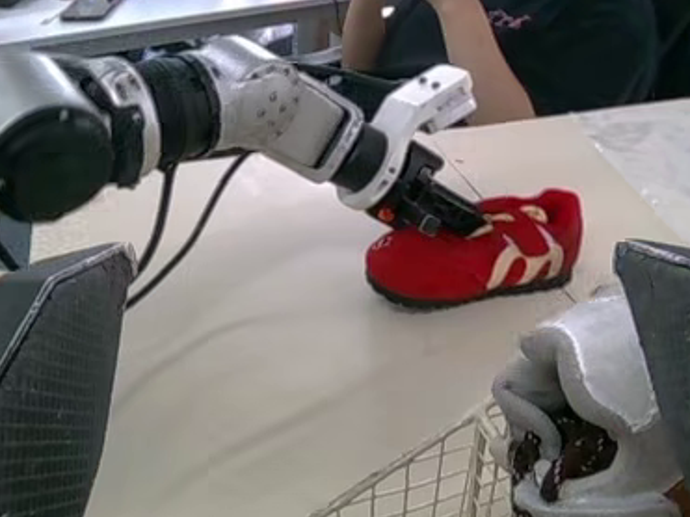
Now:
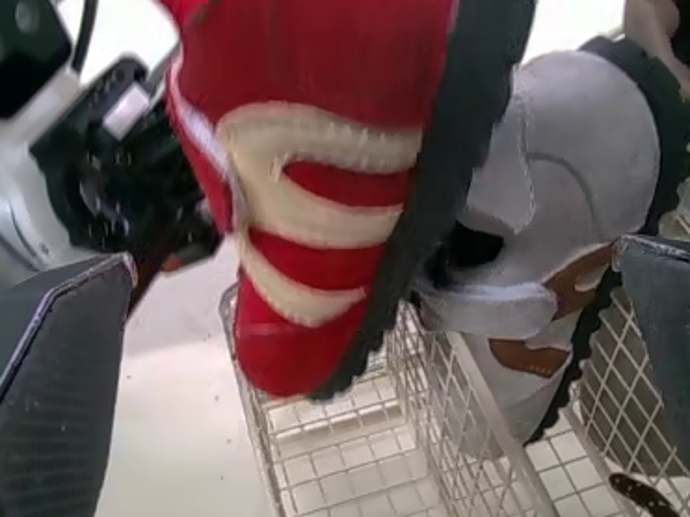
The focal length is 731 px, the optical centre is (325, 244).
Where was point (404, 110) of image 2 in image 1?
moved
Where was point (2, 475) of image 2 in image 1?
on the gripper
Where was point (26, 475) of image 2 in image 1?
on the gripper
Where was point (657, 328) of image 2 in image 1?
on the gripper
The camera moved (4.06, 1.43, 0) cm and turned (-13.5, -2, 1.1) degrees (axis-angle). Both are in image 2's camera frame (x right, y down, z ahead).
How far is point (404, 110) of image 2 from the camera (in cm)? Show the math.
Match in image 1: it moved, so can't triangulate
Depth ≈ 11.4 cm
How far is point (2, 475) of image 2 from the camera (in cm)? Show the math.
Match in image 1: it moves with the camera, so can't triangulate
Depth ≈ 6.4 cm
